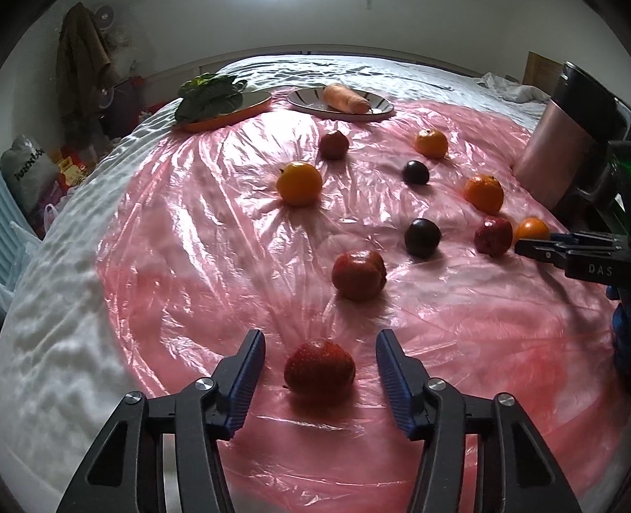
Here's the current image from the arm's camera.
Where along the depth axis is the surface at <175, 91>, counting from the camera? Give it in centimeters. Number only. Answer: 144.6
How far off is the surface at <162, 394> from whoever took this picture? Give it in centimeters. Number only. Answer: 9.8
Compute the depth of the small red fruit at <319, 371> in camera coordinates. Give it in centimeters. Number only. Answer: 9.7
